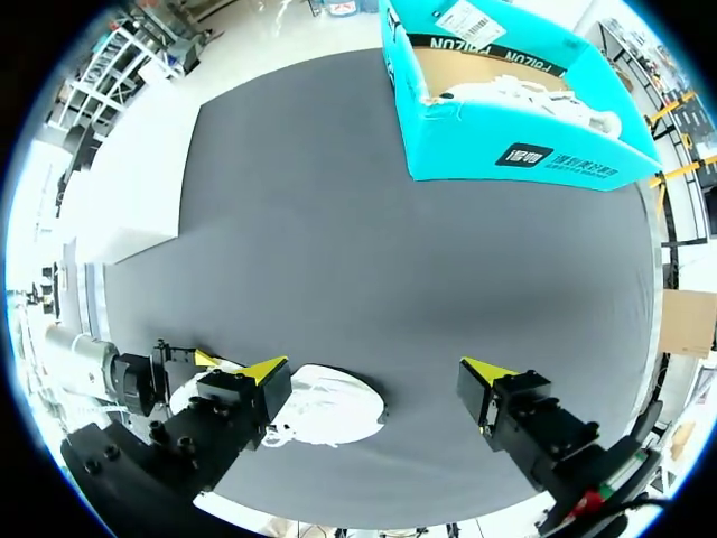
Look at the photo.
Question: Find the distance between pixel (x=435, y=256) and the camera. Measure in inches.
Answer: Approx. 10.9 inches.

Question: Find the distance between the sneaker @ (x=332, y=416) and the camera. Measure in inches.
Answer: Approx. 8.8 inches.

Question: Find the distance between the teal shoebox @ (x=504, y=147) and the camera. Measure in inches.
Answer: Approx. 7.2 inches.

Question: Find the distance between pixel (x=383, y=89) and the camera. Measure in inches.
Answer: Approx. 10.9 inches.

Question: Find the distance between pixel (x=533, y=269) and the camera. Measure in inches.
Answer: Approx. 10.6 inches.

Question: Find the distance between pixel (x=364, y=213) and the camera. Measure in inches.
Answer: Approx. 11.1 inches.

